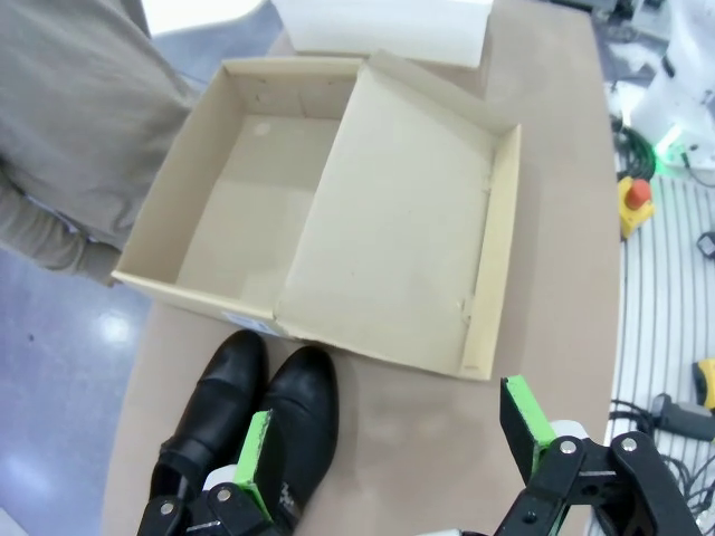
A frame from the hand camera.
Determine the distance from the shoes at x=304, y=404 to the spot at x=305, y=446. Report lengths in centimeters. I get 4.3 centimeters.
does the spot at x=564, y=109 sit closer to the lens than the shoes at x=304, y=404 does no
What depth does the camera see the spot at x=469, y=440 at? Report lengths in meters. Somewhere near 0.406 meters.
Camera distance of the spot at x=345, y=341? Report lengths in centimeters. Roughly 37.4 centimeters.
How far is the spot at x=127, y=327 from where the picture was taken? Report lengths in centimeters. Estimated at 147.0 centimeters.
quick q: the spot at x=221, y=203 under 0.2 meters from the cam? no
